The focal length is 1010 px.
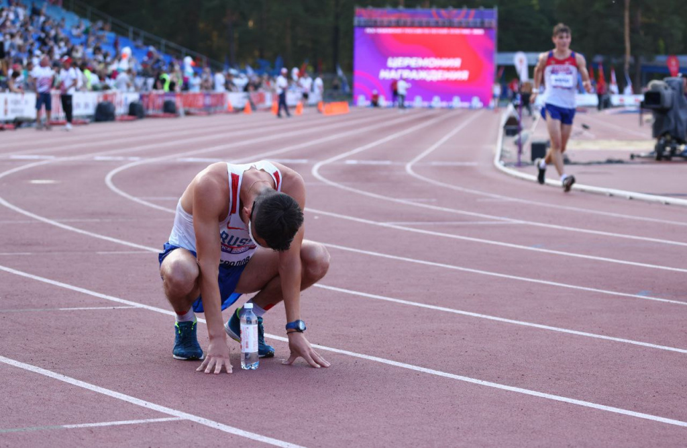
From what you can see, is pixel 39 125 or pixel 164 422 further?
pixel 39 125

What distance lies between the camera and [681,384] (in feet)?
18.0

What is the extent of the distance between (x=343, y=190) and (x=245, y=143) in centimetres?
1129

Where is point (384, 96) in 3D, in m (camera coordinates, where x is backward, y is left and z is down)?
(-66.50, -2.70, -8.36)

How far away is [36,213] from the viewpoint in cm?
1254

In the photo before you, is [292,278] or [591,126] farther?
[591,126]

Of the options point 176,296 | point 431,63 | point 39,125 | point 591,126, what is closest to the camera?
point 176,296

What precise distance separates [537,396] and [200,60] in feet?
237

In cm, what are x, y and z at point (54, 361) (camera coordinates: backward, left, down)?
(-580, 165, 79)

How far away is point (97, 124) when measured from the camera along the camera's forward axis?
112ft

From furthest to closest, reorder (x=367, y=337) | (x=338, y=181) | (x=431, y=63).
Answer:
(x=431, y=63) → (x=338, y=181) → (x=367, y=337)

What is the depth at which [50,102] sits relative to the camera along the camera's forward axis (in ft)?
96.9

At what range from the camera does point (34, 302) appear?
748 cm

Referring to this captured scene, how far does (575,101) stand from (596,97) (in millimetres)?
55044

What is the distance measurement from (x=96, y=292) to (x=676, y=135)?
1551 cm

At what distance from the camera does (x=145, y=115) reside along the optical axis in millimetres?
40438

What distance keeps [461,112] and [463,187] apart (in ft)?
138

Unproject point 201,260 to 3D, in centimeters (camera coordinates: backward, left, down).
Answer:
(-533, 75, 19)

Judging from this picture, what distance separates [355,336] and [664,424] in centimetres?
233

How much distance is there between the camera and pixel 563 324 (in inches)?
275

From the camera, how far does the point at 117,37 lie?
55.4 m

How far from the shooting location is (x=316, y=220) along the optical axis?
1241 centimetres
